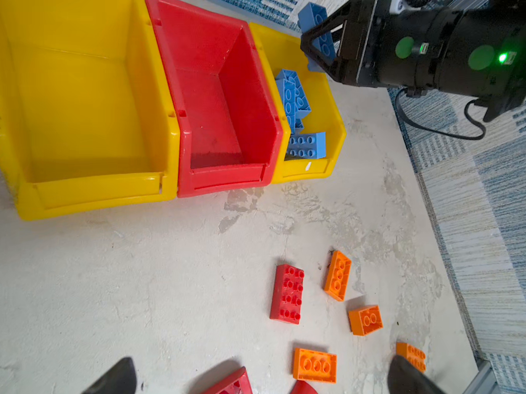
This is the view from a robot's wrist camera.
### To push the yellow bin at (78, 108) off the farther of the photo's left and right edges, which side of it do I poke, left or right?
Left

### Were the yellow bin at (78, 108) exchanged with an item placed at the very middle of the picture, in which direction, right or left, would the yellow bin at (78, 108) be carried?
Right

